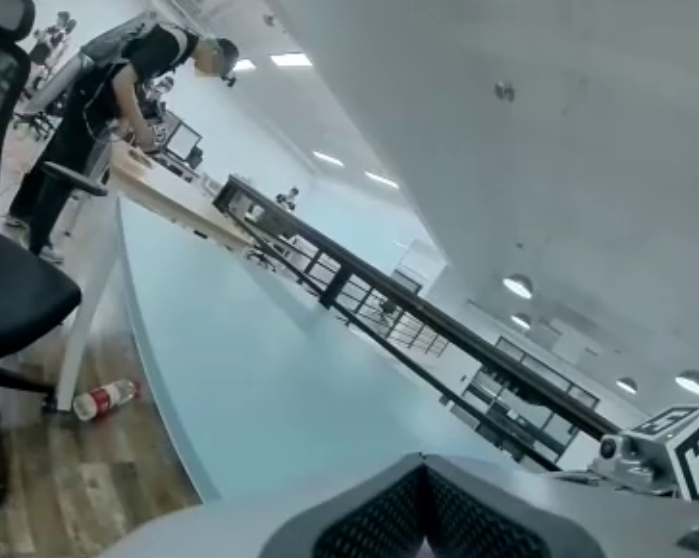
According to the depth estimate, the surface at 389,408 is 0.63 meters from the camera.
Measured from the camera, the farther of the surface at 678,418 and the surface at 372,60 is the surface at 372,60.
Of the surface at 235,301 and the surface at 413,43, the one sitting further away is the surface at 413,43.
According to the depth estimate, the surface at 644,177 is 1.94 meters from the camera.
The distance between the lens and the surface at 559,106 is 2.20 meters.
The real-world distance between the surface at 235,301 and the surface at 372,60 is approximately 2.65 meters.
